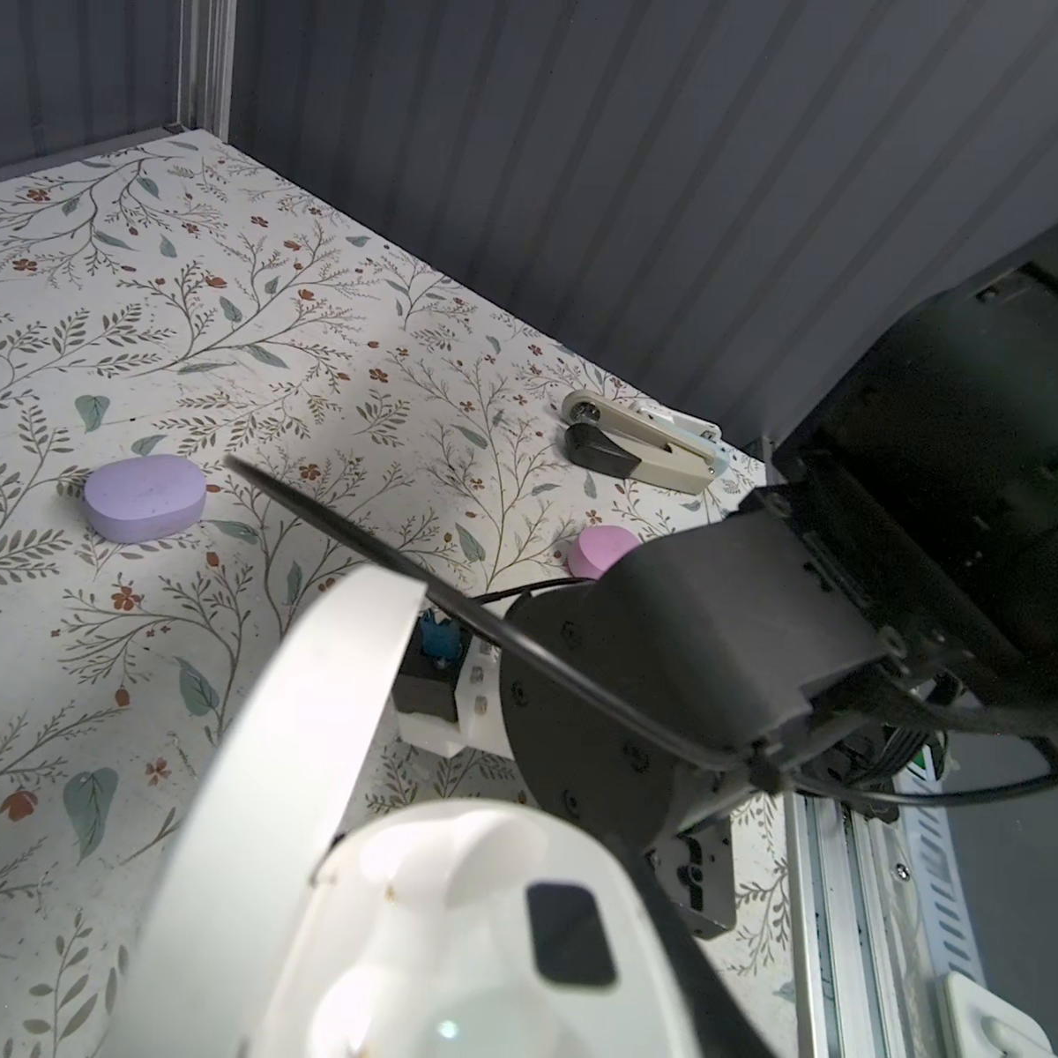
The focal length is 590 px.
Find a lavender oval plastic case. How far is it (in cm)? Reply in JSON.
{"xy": [142, 494], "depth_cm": 31.8}
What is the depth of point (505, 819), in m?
0.073
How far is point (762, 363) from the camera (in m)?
0.649
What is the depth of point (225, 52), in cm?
63.4
